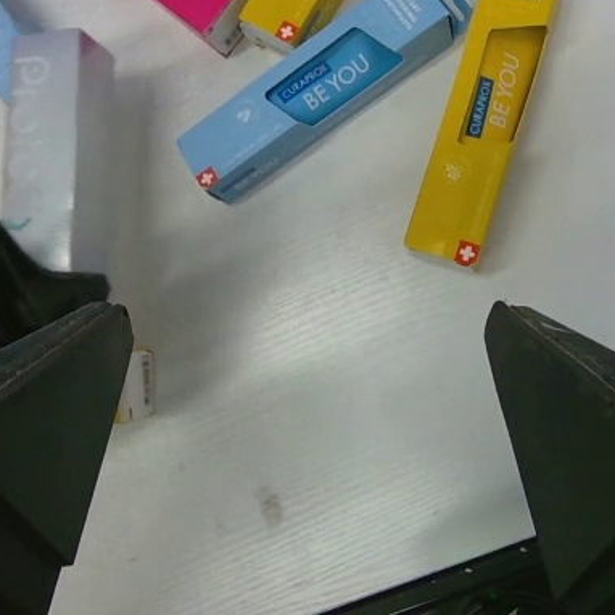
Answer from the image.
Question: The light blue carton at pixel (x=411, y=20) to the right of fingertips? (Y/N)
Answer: Y

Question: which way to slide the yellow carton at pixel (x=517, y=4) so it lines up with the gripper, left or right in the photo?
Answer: Left

